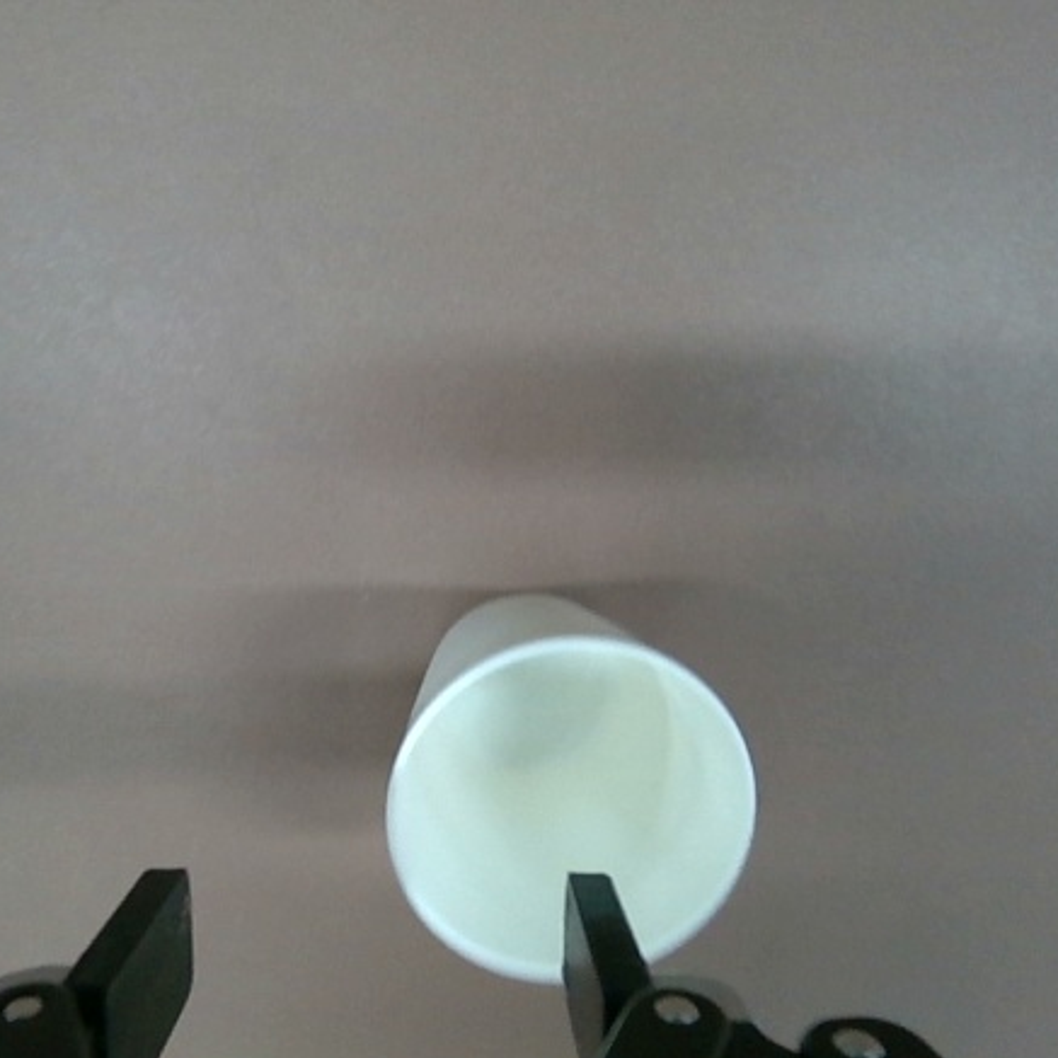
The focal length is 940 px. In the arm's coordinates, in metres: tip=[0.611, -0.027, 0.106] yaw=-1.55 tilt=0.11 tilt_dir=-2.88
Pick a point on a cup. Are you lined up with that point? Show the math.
Cup: at (562, 749)
Spot straight below the gripper: (387, 727)
Offset right in the picture ≈ 0.051 m
Offset up in the picture ≈ -0.008 m
Picture right, in the arm's axes = (cos(yaw), sin(yaw)) = (cos(-1.55), sin(-1.55)) = (0.021, -1.000)
Picture up, in the arm's axes = (-sin(yaw), cos(yaw)) = (1.000, 0.021)
Move = offset right · picture right + offset up · picture up = 0.051 · (0.021, -1.000) + (-0.008) · (1.000, 0.021) = (-0.007, -0.051) m
Goal = tip + move = (0.611, -0.027) + (-0.007, -0.051) = (0.604, -0.078) m
Length of the move = √((-0.007)² + (-0.051)²) = 0.051 m
Lined up (within 0.02 m)? 0.051 ≥ 0.02, so no
